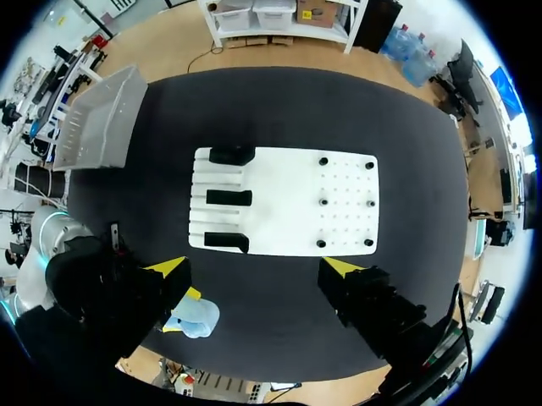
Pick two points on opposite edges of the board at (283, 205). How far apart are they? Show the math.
Physical size ≈ 15.8 cm
Opposite edges: (282, 255), (286, 148)
Size in the image = √((286 − 282)² + (255 − 148)²) = 107 px
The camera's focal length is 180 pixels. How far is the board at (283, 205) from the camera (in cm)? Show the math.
Distance = focal length × physical size ÷ size in the image = 180 × 15.8 ÷ 107 = 26.6 cm
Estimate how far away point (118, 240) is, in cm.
13.9
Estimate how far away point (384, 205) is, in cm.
24.4
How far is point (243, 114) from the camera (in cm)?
27.8
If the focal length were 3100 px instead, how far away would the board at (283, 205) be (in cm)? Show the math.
Distance = focal length × physical size ÷ size in the image = 3100 × 15.8 ÷ 107 = 457.8 cm
